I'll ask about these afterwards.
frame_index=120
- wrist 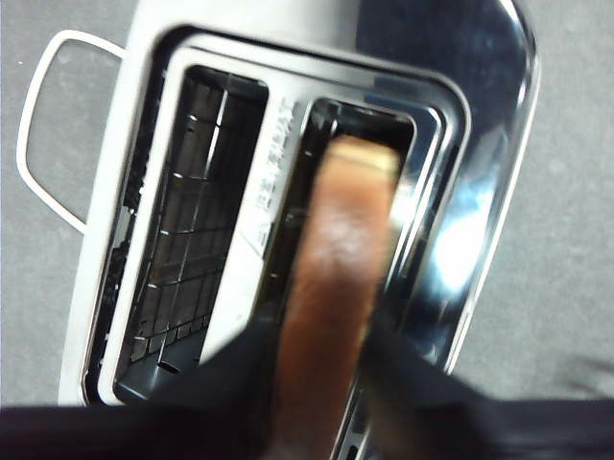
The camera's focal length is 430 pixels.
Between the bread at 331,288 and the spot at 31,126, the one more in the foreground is the bread at 331,288.
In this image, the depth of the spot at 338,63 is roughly 14.6 cm.
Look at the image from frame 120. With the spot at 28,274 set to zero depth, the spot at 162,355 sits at -26.0 cm.
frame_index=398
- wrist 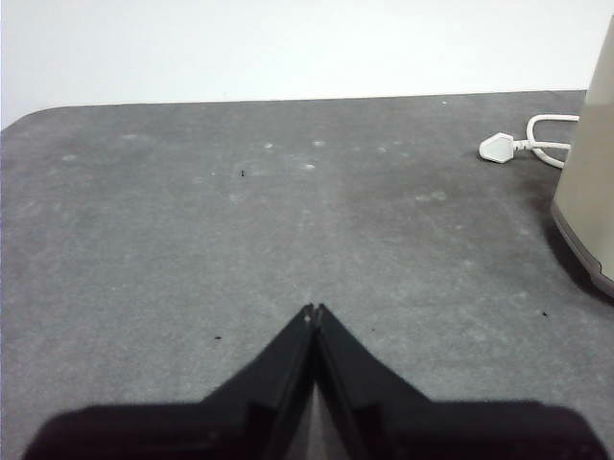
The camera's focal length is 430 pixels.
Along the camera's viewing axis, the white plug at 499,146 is 50.4 cm out.
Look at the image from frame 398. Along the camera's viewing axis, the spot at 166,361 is 26.4 cm out.
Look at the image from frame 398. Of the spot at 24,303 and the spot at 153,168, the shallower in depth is the spot at 24,303.
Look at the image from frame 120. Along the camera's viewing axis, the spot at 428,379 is 8.6 cm out.
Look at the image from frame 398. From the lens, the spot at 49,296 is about 31.4 cm away.
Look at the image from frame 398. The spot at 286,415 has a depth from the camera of 8.2 cm.
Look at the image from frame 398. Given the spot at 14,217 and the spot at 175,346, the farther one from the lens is the spot at 14,217.
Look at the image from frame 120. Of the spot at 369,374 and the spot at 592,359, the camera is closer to the spot at 369,374.
